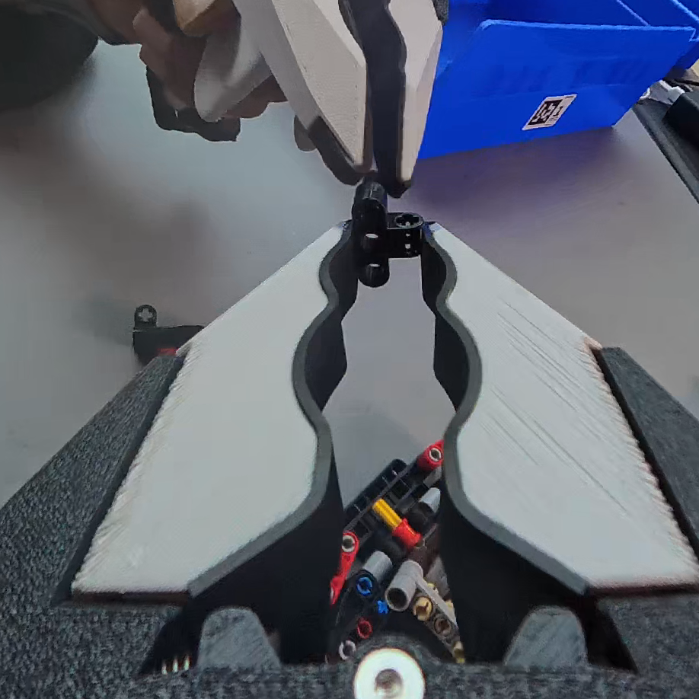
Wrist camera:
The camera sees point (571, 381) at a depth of nine centimetres.
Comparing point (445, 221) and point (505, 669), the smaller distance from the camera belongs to point (505, 669).
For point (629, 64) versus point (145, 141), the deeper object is point (629, 64).
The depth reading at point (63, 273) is twenty-five centimetres.
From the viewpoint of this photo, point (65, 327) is twenty-four centimetres away.
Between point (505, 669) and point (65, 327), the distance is twenty-two centimetres.
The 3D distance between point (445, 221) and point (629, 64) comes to twenty centimetres.
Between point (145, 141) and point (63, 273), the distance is nine centimetres.
